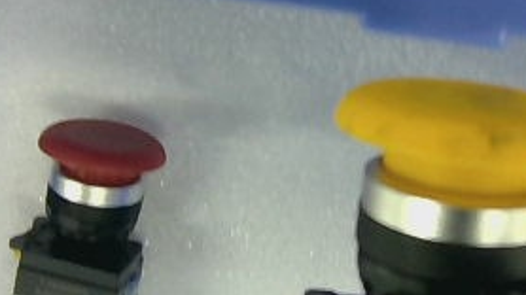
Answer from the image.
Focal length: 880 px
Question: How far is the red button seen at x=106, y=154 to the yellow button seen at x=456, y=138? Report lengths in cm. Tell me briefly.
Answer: Looks like 17 cm.

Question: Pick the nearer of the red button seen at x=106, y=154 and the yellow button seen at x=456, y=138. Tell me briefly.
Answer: The yellow button is closest.

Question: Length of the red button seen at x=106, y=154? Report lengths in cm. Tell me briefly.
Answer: 4 cm or so.

